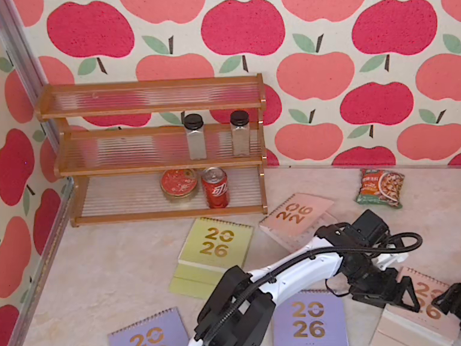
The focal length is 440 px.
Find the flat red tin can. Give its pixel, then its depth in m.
(178, 184), 1.128 m
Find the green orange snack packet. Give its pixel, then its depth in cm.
(375, 187), 115.9 cm
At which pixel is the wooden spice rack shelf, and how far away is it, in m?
(182, 148), 1.007 m
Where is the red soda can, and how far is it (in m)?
(214, 178), 1.047 m
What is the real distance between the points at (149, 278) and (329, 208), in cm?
45.5
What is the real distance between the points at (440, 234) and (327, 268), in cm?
49.3
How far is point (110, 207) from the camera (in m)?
1.148
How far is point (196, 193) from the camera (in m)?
1.142
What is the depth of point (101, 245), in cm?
107.6
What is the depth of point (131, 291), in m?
0.985
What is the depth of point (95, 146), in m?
1.207
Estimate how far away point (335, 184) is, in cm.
119.8
